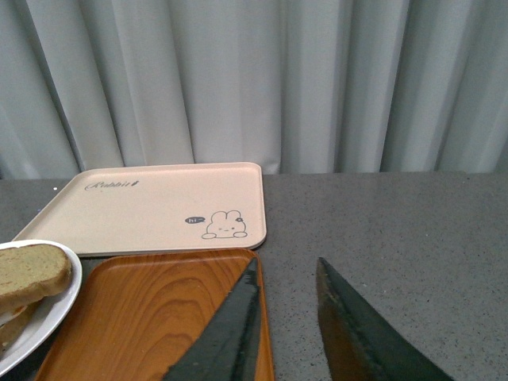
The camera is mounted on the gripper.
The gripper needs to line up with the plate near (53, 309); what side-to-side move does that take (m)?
0.232 to the left
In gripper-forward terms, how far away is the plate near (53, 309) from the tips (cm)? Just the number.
16.1
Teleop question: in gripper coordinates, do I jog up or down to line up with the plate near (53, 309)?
down
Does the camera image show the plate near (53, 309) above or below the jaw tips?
below
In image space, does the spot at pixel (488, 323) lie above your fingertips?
no
